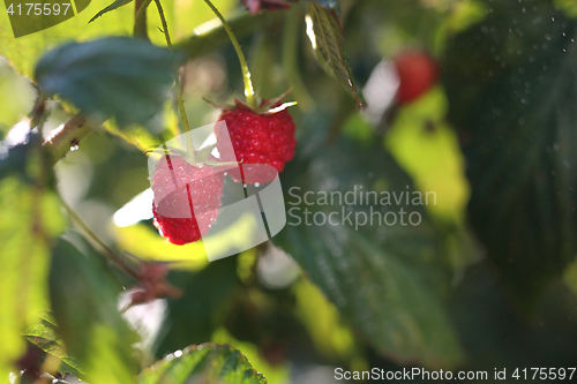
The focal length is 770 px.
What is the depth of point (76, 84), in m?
0.129
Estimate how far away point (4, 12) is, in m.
0.169
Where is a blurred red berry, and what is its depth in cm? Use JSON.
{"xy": [414, 75], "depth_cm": 28.5}
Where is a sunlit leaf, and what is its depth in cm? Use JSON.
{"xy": [203, 367], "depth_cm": 16.6}
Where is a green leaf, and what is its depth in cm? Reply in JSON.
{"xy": [368, 250], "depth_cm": 22.6}
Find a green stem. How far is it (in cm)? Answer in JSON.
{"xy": [99, 241], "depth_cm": 17.3}
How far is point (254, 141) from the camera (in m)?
0.166
